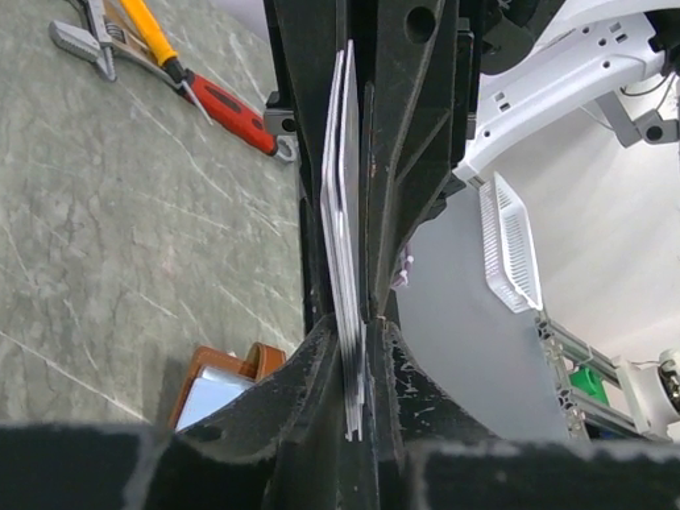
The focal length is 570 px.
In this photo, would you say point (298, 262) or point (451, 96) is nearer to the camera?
point (451, 96)

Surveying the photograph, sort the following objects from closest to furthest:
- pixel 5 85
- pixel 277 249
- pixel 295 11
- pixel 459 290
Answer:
pixel 295 11 → pixel 5 85 → pixel 277 249 → pixel 459 290

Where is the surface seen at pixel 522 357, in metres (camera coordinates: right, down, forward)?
(0.267, 0.150, 0.808)

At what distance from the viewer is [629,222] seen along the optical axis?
60.70 inches

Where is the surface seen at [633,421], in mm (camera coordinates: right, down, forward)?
(532, 301, 982)

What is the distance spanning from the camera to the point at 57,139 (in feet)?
1.337

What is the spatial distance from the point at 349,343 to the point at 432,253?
25.24 inches

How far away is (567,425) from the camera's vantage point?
2.675 feet

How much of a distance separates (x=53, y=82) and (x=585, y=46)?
0.410 meters

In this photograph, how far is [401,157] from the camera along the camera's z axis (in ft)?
0.554

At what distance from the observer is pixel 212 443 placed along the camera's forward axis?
0.070m

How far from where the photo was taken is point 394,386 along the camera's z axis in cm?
9.5

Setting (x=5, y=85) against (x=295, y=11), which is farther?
(x=5, y=85)

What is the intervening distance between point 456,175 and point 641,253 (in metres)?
1.459

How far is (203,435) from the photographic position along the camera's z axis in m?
0.074

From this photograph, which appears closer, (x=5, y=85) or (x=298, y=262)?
(x=5, y=85)

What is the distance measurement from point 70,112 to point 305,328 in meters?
0.242

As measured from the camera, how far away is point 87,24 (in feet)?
1.568

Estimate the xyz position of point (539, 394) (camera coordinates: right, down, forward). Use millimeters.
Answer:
(288, 201, 794)

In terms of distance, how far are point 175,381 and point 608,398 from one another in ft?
2.746

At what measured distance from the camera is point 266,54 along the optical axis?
685 millimetres

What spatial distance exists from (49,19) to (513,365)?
0.655m

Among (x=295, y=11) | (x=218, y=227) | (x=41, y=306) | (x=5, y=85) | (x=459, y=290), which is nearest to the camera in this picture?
(x=295, y=11)
